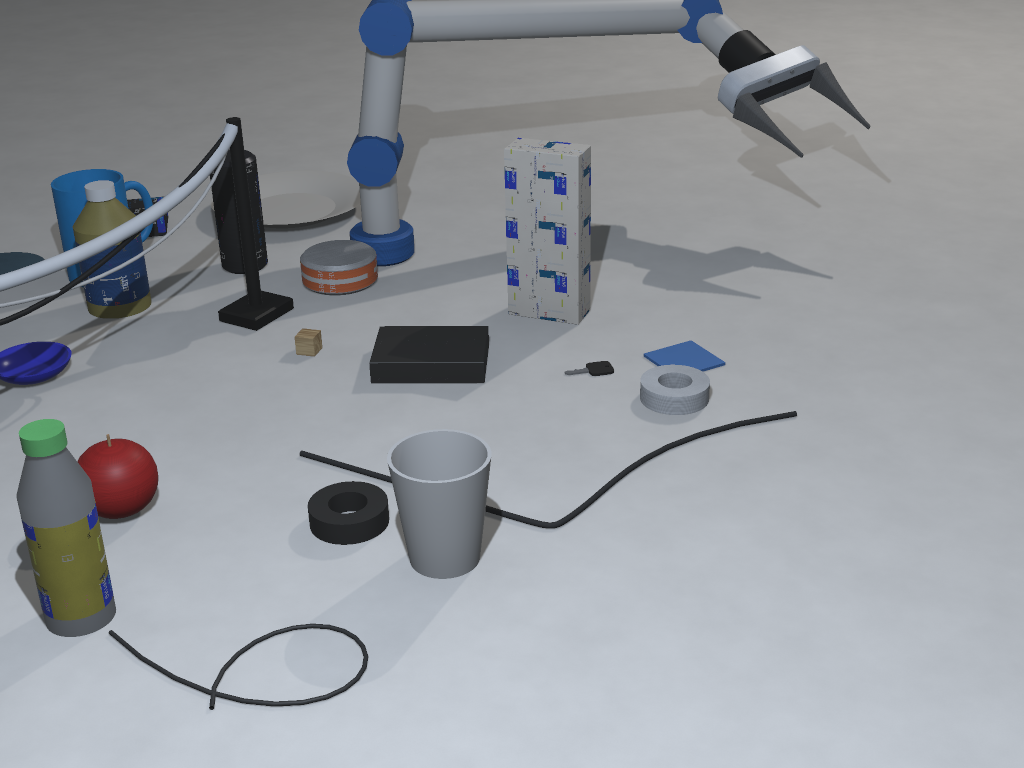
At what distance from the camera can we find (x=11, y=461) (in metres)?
1.206

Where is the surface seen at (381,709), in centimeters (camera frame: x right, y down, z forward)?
(-8.7, 21.7, 90.9)

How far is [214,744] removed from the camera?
0.883 metres

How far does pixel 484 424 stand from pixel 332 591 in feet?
0.894

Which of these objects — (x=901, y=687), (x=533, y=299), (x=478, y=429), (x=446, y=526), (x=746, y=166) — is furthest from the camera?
(x=746, y=166)

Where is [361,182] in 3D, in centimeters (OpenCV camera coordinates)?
(-16.9, -22.6, 153.3)

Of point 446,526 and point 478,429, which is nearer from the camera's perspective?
point 446,526

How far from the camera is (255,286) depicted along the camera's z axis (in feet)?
4.731

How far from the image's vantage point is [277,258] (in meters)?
1.606

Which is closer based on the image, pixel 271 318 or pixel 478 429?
pixel 478 429

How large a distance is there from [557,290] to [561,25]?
333 millimetres

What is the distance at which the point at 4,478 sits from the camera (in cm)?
118.1

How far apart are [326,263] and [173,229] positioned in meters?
0.217

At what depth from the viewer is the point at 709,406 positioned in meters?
1.266

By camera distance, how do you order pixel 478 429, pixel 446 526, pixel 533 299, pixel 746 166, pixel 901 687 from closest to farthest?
1. pixel 901 687
2. pixel 446 526
3. pixel 478 429
4. pixel 533 299
5. pixel 746 166

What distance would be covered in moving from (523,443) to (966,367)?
44.9cm

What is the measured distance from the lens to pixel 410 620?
99.3 centimetres

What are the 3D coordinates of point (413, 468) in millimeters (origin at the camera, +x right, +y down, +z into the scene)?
(-76, 65, 1051)

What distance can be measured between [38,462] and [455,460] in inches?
12.05

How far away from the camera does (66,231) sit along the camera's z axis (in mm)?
1517

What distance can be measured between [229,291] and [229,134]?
0.736 ft

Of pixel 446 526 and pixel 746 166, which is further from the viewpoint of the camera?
pixel 746 166

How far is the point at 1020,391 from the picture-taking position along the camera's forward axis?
1278mm
